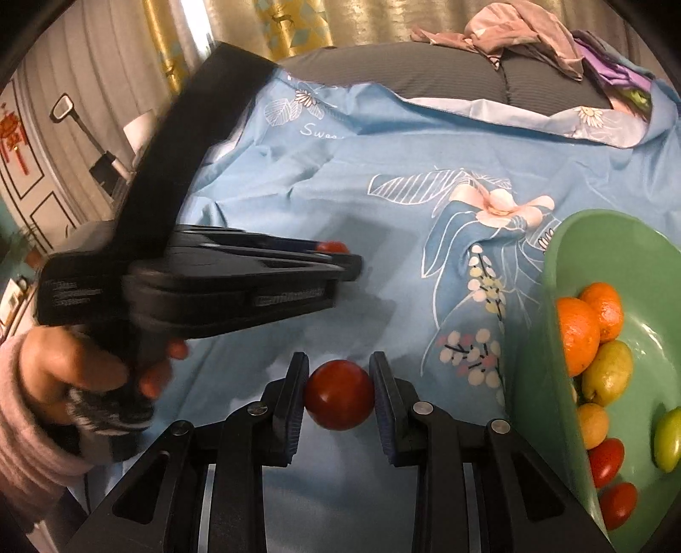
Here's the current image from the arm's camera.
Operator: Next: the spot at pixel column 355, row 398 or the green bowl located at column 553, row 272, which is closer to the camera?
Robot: green bowl located at column 553, row 272
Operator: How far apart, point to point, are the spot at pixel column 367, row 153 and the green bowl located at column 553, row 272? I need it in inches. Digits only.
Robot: 13.3
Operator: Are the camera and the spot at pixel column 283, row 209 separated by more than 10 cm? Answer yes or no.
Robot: yes
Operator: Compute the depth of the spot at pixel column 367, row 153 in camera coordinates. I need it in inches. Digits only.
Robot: 13.6
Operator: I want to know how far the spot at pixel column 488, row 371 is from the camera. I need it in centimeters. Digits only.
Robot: 9.7
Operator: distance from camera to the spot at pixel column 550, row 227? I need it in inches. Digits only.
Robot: 7.0
